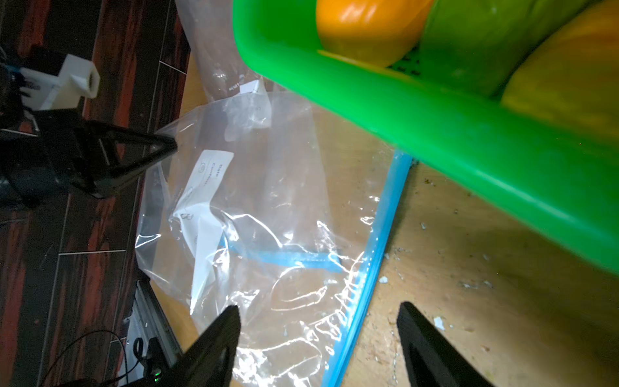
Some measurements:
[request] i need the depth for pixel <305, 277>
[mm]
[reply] 196 millimeters
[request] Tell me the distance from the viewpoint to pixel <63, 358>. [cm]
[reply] 53.0 centimeters
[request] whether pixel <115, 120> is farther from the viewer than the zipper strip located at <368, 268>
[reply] yes
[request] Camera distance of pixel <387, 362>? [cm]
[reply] 14.1 centimeters
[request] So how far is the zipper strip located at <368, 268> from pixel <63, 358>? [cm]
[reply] 79.1 centimeters
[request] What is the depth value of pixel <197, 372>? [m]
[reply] 0.070 meters
